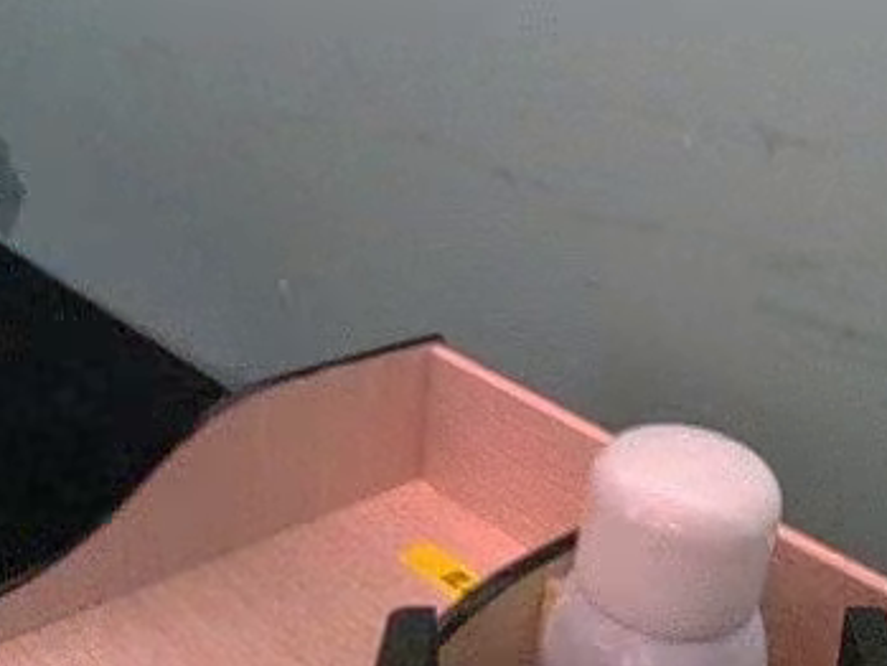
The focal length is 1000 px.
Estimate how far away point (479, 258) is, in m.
0.447
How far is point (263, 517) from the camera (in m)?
0.320
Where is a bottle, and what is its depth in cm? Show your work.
Location: (654, 657)
Edges: (546, 632), (765, 660)
Span in the image = sqrt((765 - 546)^2 + (660 - 632)^2) = 221 px
Real span: about 4.2 cm
Depth = focal length * real span / span in the image = 1000 * 4.2 / 221 = 19.0 cm
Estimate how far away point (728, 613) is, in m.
0.178
